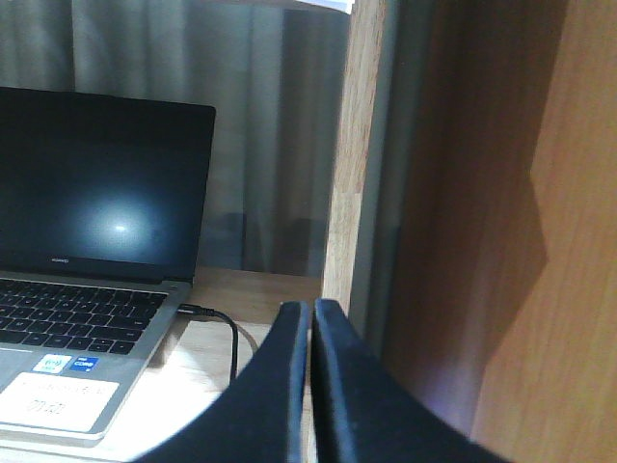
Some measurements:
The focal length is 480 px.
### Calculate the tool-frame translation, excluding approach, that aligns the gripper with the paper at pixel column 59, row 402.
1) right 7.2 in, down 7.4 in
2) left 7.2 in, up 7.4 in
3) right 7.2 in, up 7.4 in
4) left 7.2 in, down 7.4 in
4

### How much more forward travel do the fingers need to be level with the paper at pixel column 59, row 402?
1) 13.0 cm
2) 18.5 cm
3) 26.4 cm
2

